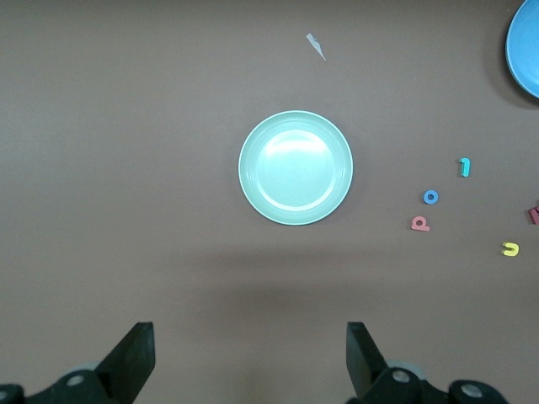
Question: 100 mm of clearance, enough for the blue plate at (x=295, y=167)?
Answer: Nope

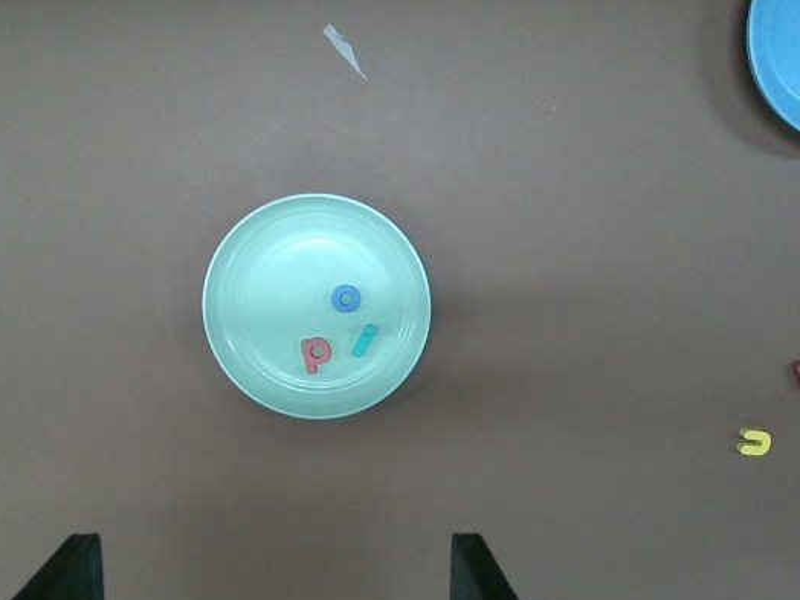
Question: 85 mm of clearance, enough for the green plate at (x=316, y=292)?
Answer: Nope

